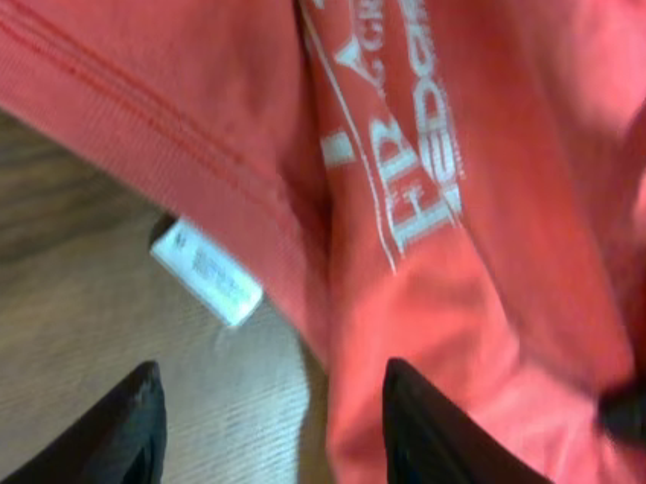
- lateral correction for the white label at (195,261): left
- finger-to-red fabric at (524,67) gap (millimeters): 167
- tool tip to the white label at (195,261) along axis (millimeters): 45
